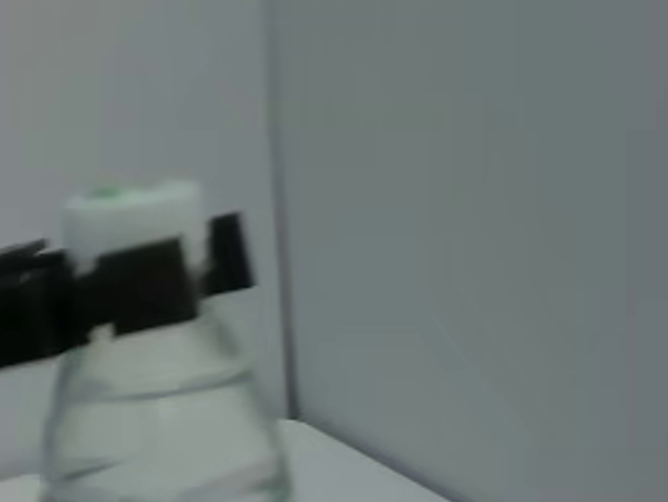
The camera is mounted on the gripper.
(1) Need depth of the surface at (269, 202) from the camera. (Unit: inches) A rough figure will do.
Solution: 35
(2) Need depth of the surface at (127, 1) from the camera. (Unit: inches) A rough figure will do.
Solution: 32
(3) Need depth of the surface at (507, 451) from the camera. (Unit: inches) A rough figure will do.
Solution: 28
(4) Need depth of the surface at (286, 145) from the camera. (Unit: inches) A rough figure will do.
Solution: 34
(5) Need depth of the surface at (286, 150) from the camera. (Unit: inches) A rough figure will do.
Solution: 34
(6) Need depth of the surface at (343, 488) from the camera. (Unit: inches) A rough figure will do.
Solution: 31
